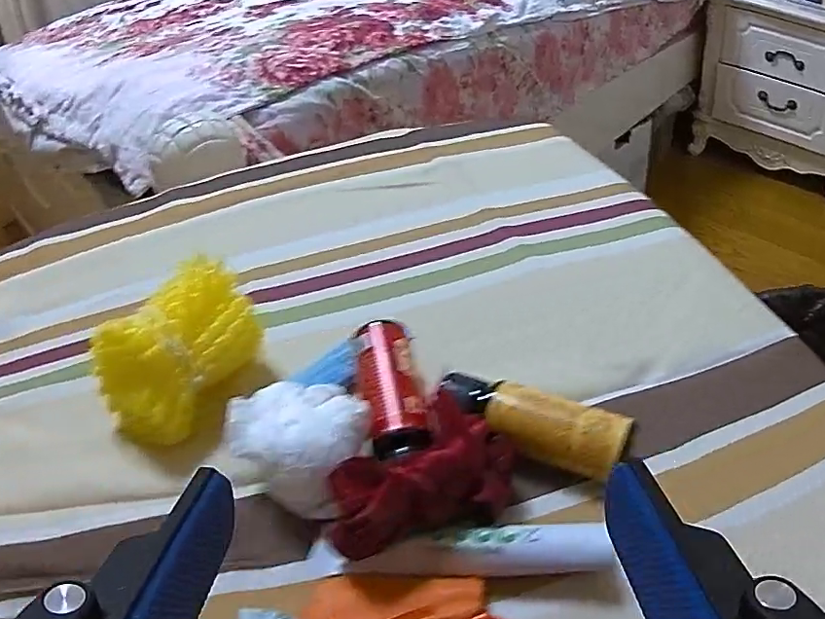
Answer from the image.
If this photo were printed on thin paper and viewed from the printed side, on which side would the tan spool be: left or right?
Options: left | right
right
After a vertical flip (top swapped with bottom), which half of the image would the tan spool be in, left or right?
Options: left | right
right
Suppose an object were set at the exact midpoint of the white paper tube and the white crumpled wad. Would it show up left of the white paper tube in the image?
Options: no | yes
yes
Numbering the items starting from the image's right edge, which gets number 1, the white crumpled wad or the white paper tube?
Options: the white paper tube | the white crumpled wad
the white paper tube
